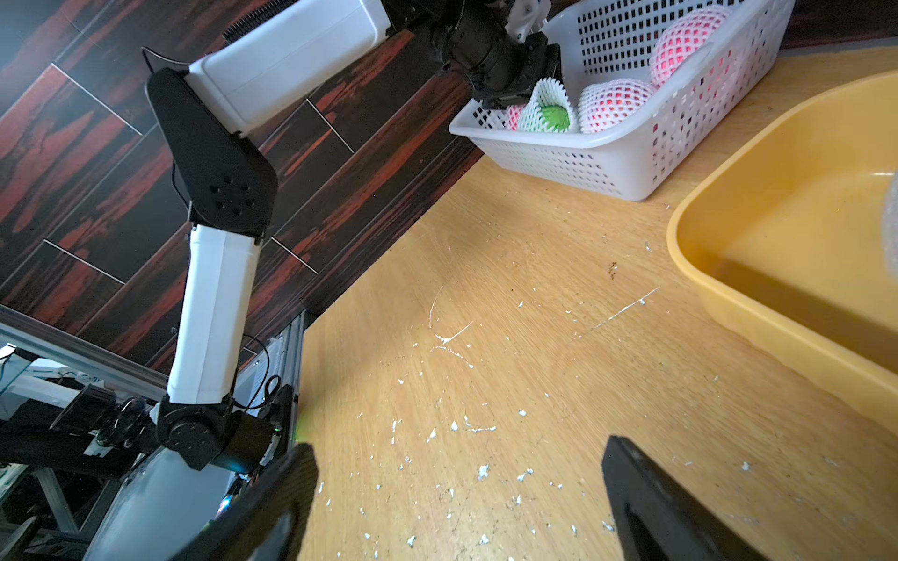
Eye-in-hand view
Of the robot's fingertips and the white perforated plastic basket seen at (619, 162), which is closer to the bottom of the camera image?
The robot's fingertips.
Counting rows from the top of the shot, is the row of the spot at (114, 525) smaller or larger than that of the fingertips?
Larger.
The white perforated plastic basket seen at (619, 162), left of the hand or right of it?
Right.
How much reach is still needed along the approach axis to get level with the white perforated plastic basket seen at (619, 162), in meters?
0.219 m.
